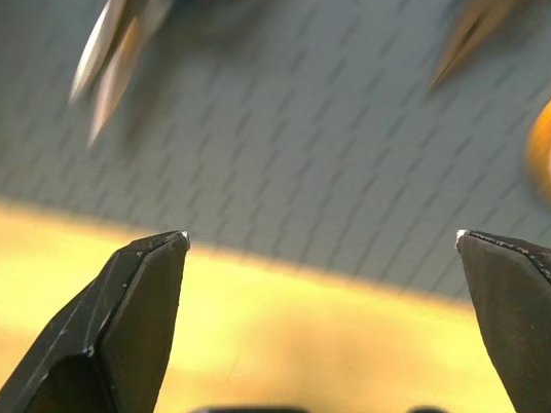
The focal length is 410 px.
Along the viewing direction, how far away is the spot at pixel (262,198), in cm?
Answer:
around 29.6 cm
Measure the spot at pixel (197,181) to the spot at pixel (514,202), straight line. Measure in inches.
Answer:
around 8.7 in
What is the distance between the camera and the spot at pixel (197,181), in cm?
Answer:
around 29.1 cm
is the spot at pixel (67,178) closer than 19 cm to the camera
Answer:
nope
